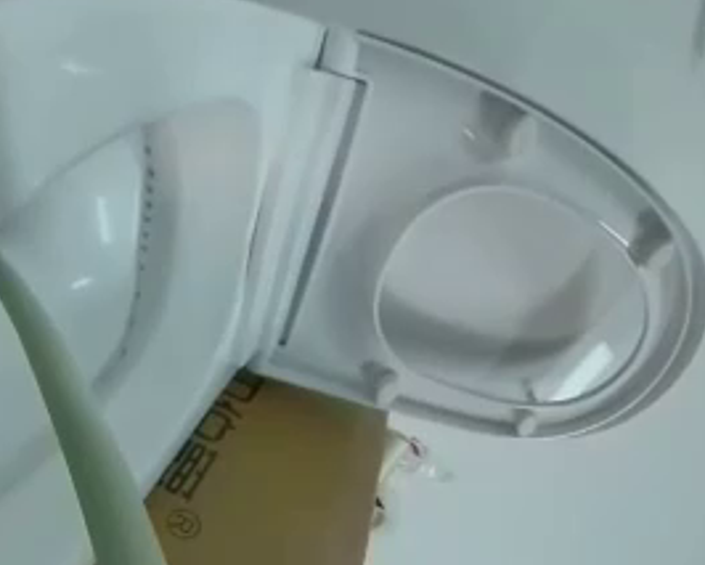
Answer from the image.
(1) Say whether the spot at <298, 290> sits closer to the lens than the spot at <499, 492> does. (Y/N)
Solution: Y.
(2) Distance of the spot at <502, 407> from the lens? In cm, please. A rough figure will do. Just the number.
Solution: 55
(3) The spot at <162, 338> nearer to the lens than the spot at <486, 417>? (Y/N)
Solution: Y.
